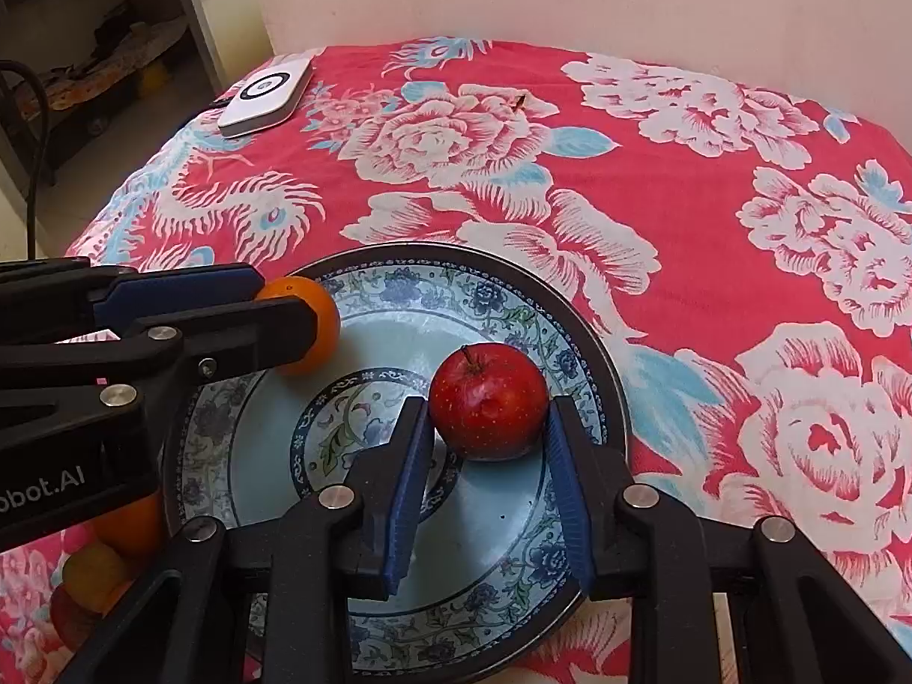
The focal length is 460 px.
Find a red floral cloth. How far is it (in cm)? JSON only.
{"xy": [759, 259], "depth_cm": 17.3}
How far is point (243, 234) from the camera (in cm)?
20.8
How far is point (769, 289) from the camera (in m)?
0.16
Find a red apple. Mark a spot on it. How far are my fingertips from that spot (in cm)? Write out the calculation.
Where the fingertips would meet: at (495, 419), depth ≈ 12.9 cm
Red apple: at (488, 398), depth ≈ 10.8 cm
Forward = object depth - fingertip depth = 10.8 - 12.9 = -2.1 cm
Right of the fingertips ≈ -0.2 cm
Down from the fingertips ≈ -1.1 cm
Distance = sqrt(forward^2 + right^2 + down^2) = sqrt((-2.1)^2 + (-0.2)^2 + (-1.1)^2) = 2.4 cm
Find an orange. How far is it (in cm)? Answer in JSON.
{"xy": [330, 324], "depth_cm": 13.8}
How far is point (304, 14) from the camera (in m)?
0.34
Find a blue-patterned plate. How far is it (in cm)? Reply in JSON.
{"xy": [484, 587], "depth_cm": 10.3}
